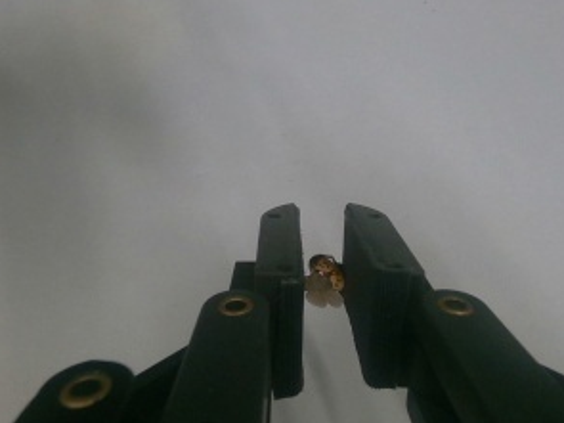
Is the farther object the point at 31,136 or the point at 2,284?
the point at 31,136

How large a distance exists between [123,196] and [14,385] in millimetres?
70

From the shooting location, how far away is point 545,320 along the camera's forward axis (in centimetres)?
13.2

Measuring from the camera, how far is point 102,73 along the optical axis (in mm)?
192

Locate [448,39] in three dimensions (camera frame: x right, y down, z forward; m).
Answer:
(0.084, -0.087, 0.210)

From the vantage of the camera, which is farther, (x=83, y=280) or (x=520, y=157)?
(x=520, y=157)

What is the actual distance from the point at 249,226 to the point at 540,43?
17.8 cm

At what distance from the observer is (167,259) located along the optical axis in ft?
0.467

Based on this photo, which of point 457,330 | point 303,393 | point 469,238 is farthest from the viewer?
point 469,238

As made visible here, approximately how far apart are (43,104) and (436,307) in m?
0.184

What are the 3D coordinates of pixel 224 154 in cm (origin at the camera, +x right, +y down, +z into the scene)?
(-2.3, -2.3, 16.7)

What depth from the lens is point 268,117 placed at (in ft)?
0.586

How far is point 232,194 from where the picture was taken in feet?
0.516

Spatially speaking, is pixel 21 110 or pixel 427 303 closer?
pixel 427 303

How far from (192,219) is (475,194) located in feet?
0.351

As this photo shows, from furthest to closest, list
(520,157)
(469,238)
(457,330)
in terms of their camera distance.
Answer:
(520,157) > (469,238) > (457,330)

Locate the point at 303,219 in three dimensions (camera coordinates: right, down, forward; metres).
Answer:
(0.008, 0.003, 0.152)

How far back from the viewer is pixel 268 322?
0.065m

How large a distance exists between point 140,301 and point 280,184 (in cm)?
6.5

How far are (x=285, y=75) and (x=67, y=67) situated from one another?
4.04 inches

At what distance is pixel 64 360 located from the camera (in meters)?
0.124

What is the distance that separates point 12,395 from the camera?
0.388 feet

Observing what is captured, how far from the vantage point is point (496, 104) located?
0.185 metres
